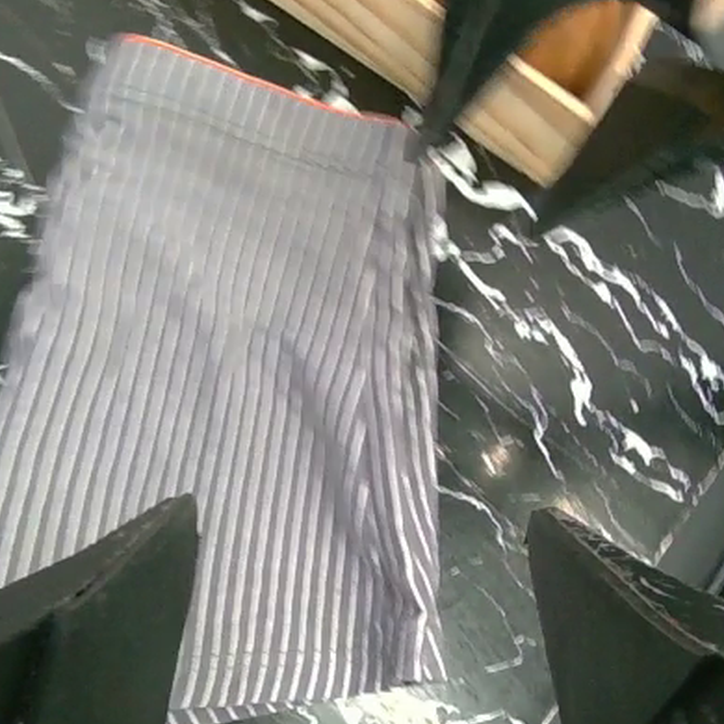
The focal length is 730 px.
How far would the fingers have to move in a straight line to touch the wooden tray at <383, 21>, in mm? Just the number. 273
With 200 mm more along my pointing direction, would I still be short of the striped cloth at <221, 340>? no
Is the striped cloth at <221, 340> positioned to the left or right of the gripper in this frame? left
